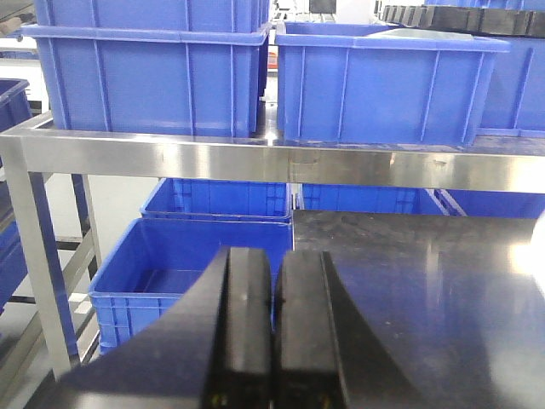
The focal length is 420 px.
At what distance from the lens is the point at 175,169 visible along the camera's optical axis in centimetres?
64.9

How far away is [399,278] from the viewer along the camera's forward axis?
1.661 ft

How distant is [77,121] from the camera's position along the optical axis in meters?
0.67

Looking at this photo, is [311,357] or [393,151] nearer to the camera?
[311,357]

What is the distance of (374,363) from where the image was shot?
0.07 metres

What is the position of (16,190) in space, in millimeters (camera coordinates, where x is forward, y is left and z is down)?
(664, 386, 8)

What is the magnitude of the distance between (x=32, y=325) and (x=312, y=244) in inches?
38.23

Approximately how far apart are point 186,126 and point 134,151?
0.09 metres

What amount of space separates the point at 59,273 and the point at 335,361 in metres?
0.79

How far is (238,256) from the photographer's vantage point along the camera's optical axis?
0.372 feet

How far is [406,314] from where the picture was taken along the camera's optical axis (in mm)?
448

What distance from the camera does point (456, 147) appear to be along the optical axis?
663 mm

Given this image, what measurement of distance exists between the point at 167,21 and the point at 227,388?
61.3 cm

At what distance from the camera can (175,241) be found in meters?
1.14

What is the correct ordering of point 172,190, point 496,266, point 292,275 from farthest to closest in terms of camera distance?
1. point 172,190
2. point 496,266
3. point 292,275

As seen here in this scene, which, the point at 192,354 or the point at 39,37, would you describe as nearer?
the point at 192,354

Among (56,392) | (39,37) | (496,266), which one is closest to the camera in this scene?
(56,392)

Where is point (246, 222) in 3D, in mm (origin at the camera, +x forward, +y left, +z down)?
(1126, 45, 101)

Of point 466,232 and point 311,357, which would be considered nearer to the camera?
point 311,357

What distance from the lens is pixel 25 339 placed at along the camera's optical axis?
3.713ft

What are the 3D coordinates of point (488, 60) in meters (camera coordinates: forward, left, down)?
(0.635, -0.336, -0.187)

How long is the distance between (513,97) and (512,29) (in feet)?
0.39

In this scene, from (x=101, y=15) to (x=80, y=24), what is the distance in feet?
0.11
